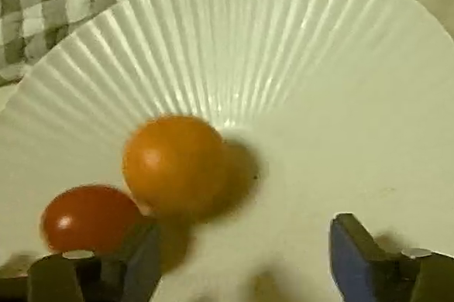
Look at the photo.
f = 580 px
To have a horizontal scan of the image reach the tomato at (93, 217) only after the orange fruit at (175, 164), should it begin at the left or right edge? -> right
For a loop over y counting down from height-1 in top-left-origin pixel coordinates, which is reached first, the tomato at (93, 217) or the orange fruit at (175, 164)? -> the tomato
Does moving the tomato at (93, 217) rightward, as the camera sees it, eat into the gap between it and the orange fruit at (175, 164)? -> yes
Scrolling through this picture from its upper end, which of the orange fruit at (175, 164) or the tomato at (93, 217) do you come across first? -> the orange fruit
